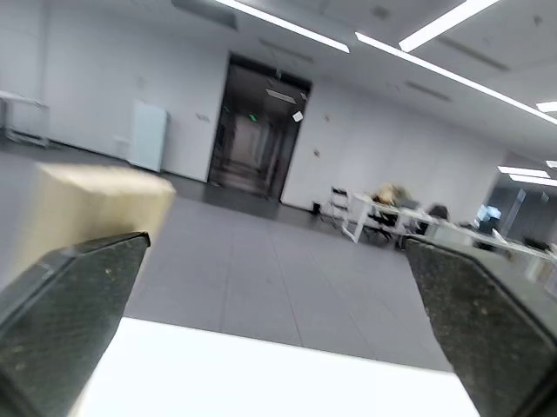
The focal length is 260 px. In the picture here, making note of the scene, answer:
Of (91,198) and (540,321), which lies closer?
(540,321)

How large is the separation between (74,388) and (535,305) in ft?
0.394

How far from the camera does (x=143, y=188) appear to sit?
4.23 inches

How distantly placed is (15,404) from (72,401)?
0.74 inches

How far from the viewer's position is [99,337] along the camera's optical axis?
79 millimetres

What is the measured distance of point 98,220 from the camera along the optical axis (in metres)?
0.093

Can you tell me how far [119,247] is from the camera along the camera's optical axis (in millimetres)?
84

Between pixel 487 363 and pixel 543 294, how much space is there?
2.2 cm

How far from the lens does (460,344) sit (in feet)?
0.243

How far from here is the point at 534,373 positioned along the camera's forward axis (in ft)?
0.191

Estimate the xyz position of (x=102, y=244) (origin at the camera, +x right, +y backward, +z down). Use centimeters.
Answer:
(-5.2, -7.9, 0.6)

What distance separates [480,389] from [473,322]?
0.019 m

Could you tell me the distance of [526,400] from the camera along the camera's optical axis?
0.061 metres

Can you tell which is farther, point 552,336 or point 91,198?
point 91,198

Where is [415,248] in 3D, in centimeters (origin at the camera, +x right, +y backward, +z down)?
(4.7, -9.1, 0.8)

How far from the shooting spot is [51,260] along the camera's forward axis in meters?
0.068

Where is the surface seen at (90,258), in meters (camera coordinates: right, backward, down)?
(-0.052, -0.073, 0.010)

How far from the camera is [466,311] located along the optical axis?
0.072m

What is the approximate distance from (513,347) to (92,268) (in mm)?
110

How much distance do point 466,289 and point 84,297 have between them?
10.4 cm

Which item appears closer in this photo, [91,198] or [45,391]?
[45,391]
